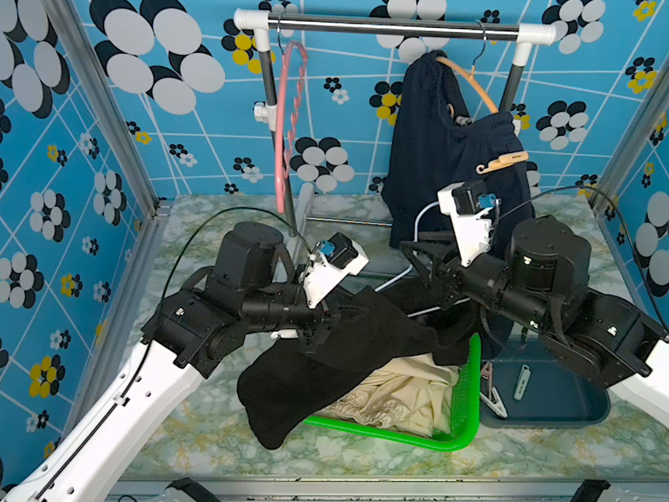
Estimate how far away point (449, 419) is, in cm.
86.3
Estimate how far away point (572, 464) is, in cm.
82.4
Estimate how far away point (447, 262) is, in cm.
54.2
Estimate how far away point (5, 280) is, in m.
0.754
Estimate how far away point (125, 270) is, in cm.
115.8
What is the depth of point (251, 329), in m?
0.547
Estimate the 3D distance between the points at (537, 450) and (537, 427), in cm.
3.9
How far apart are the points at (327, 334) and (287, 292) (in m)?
0.073
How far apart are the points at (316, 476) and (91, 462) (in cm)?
49.9
